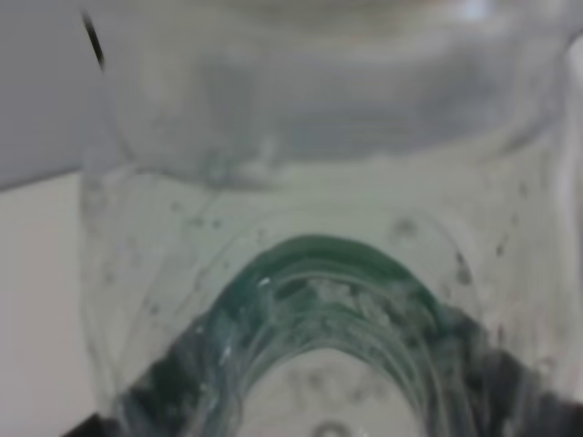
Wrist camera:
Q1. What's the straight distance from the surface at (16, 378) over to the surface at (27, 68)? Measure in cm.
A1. 21.7 cm

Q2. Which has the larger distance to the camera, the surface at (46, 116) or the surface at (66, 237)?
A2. the surface at (46, 116)

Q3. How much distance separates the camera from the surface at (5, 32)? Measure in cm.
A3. 35.2 cm

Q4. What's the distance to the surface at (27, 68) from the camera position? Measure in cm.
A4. 37.2 cm

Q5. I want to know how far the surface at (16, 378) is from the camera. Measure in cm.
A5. 25.3 cm

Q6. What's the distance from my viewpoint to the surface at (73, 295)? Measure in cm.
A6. 29.3 cm

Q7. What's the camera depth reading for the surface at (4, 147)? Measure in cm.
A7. 38.8 cm

